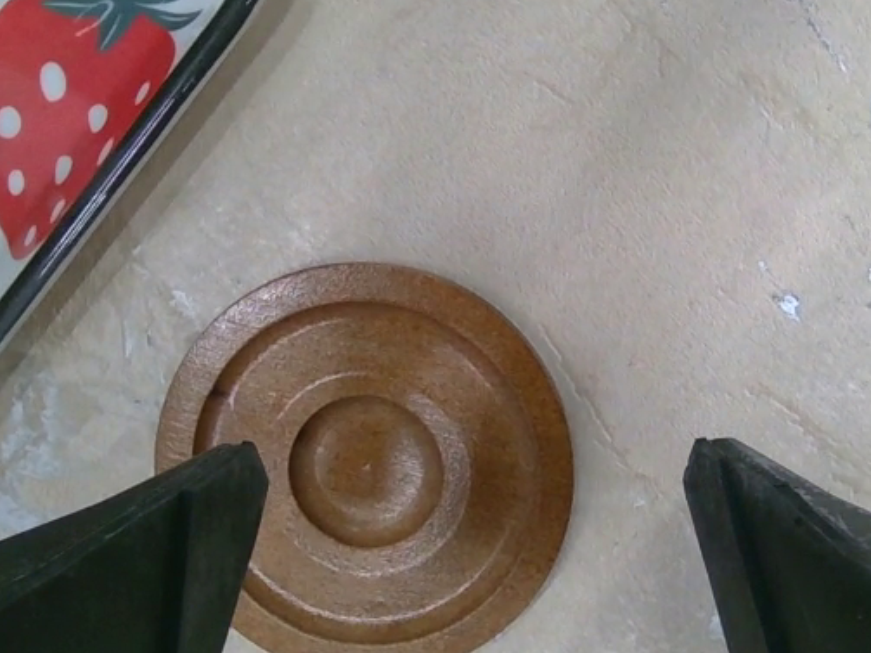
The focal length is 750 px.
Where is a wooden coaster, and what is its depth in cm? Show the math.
Pixel: (361, 369)
Opposite edges: (282, 279), (467, 651)
Size in pixels = √((467 - 282)² + (651 - 279)²) = 415 px
True size ≈ 10.8 cm
Depth = focal length · true size / size in pixels = 750 · 10.8 / 415 = 19.5 cm
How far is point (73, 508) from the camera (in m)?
0.208
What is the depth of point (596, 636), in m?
0.204
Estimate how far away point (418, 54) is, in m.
0.194
